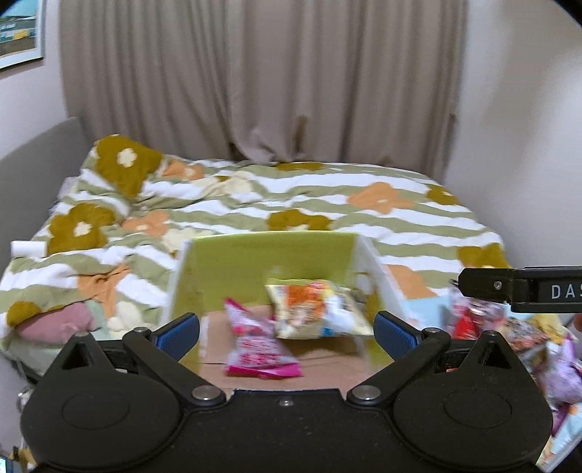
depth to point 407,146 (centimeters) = 133.0
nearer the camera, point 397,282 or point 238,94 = point 397,282
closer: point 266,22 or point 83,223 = point 83,223
